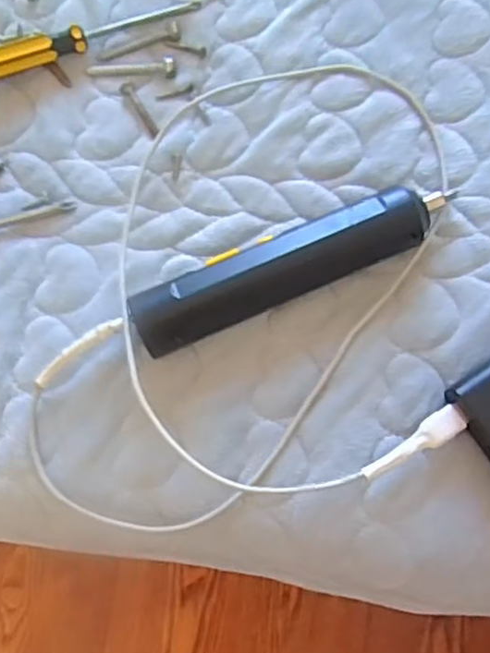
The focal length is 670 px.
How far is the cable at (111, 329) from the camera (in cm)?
35.3
